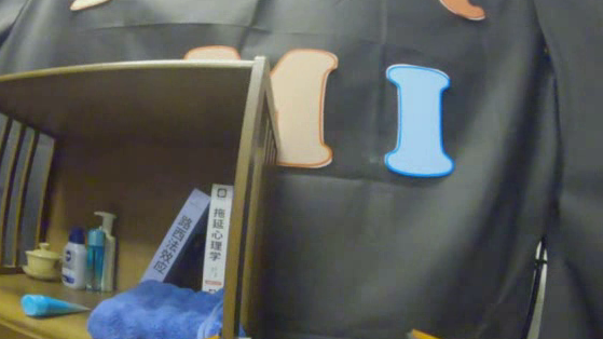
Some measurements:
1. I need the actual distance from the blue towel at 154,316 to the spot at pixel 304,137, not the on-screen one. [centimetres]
54.6 cm.
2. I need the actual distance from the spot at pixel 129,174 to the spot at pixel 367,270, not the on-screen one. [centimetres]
58.0 cm.
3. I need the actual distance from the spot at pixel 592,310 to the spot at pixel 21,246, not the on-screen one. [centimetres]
137.1 cm.
